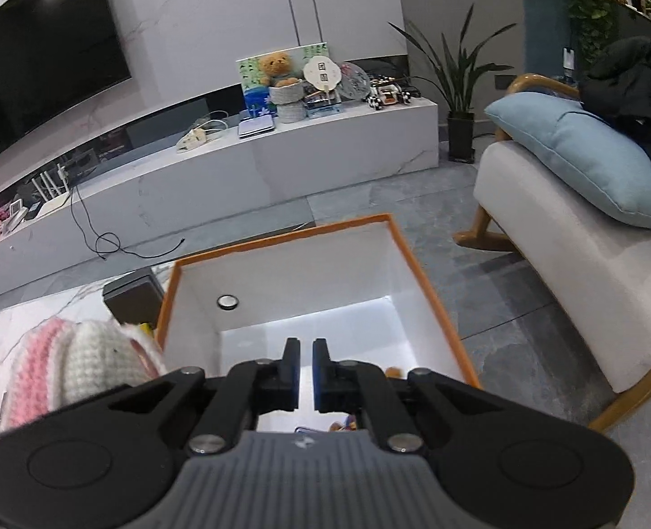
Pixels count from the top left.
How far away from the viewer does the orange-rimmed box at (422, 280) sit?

25.1 cm

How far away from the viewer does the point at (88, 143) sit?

123.3 cm

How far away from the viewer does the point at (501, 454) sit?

5.1 cm

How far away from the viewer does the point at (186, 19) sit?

102.1 cm

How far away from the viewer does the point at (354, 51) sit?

126.6 cm

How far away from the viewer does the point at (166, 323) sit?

25.7 cm

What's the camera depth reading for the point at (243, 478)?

4.6 cm

